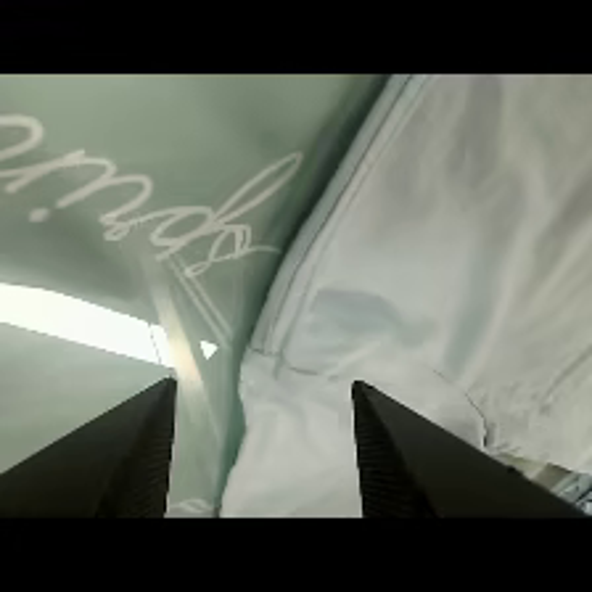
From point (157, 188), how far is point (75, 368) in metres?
0.058

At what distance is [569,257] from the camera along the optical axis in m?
0.304

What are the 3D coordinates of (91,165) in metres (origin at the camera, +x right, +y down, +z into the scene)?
(-0.041, -0.031, 0.140)

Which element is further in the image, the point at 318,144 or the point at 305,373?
the point at 305,373

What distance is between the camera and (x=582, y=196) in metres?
0.272

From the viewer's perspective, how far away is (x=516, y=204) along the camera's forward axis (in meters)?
0.248

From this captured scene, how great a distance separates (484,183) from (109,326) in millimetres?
141

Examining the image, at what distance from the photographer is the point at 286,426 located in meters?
0.260

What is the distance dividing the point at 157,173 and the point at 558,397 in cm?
36.9

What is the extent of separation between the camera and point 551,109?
221mm

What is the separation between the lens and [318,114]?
167mm

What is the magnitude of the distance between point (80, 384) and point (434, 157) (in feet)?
0.428

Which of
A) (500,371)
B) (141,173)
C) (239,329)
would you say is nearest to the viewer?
(141,173)

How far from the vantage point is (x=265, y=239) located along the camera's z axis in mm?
184

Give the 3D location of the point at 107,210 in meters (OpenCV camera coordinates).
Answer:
(-0.040, -0.023, 0.150)

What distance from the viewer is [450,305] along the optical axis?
0.887ft

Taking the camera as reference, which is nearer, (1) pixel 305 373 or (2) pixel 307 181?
(2) pixel 307 181

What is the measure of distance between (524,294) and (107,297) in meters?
0.213

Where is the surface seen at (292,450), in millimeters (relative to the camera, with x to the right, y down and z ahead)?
(7, 63, 276)

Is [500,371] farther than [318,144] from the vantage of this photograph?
Yes

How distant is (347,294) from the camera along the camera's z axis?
8.93 inches

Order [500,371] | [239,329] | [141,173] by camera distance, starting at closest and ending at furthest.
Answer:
[141,173]
[239,329]
[500,371]

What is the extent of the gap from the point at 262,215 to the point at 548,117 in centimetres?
11.7
